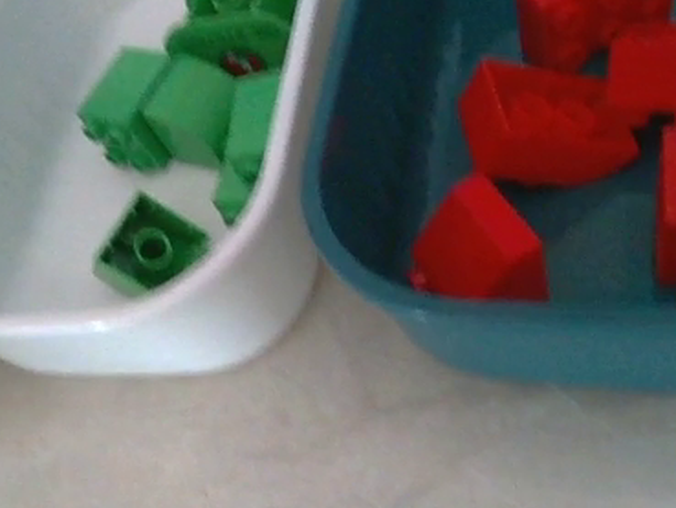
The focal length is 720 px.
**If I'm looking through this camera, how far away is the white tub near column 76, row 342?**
about 20.9 centimeters

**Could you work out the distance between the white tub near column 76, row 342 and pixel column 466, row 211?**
about 12.1 centimeters

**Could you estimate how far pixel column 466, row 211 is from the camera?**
about 21.4 centimeters

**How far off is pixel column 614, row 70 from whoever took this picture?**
about 22.5 centimeters

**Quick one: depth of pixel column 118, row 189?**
about 31.4 centimeters

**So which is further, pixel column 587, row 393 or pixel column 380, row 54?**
pixel column 380, row 54

